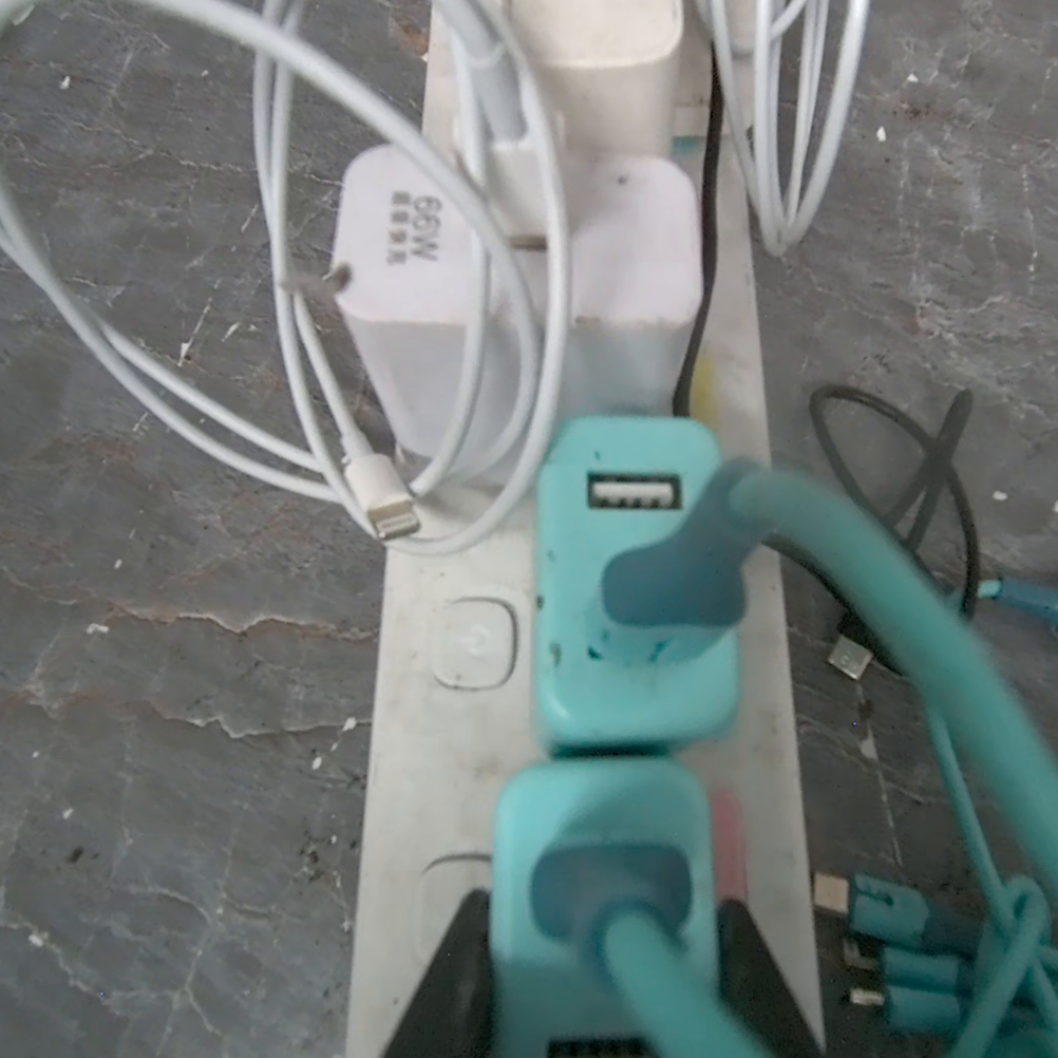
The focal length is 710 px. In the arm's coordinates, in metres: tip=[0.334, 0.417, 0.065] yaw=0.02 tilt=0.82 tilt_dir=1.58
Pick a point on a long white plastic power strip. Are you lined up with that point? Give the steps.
Long white plastic power strip: at (455, 728)
Going straight down, the gripper lands at: (603, 928)
Gap right in the picture ≈ -0.025 m
Gap up in the picture ≈ 0.028 m
Picture right, in the arm's axes = (cos(yaw), sin(yaw)) = (cos(0.02), sin(0.02)) = (1.000, 0.020)
Picture up, in the arm's axes = (-sin(yaw), cos(yaw)) = (-0.020, 1.000)
Move = gap right × picture right + gap up × picture up = -0.025 × (1.000, 0.020) + 0.028 × (-0.020, 1.000) = (-0.026, 0.028) m
Target = tip + move = (0.334, 0.417) + (-0.026, 0.028) = (0.308, 0.445) m
Length of the move = √((-0.026)² + 0.028²) = 0.038 m
Lined up (within 0.02 m)? 0.038 ≥ 0.02, so no
